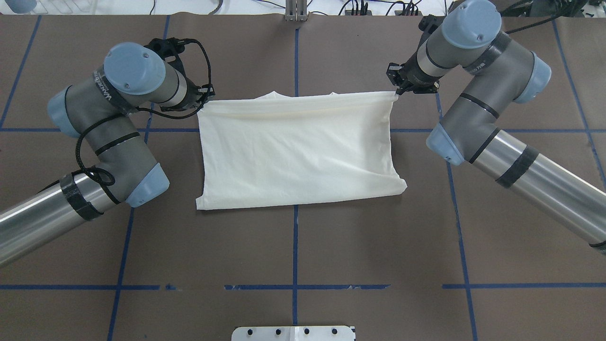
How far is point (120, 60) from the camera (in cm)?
49.0
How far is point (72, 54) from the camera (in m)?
0.977
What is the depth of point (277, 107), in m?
0.836
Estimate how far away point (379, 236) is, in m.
0.800
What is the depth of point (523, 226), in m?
0.817
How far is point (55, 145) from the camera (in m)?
0.873
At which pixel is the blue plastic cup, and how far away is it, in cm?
(18, 6), 107.7 cm
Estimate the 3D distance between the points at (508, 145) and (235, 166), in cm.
58.6
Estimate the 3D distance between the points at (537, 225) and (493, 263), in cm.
15.2
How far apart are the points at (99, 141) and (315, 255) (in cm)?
50.2
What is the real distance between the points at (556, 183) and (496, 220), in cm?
34.4
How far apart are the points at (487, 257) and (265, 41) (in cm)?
84.3
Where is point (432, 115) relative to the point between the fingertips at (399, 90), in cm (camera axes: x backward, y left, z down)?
-8.1, -11.5, 5.0
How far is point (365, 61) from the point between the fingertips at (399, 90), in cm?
19.3
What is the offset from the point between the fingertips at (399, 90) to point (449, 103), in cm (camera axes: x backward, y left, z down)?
-9.6, -16.8, 1.4
